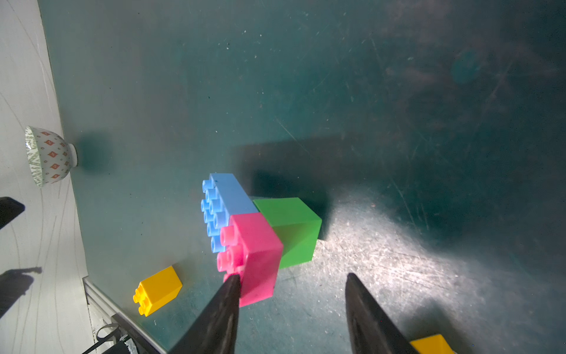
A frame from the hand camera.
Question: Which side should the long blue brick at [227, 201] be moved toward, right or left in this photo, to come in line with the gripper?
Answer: right

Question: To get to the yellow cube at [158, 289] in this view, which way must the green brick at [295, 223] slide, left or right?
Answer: left

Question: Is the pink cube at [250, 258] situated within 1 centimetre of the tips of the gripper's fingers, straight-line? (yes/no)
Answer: No

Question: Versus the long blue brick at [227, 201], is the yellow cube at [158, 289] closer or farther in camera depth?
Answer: farther

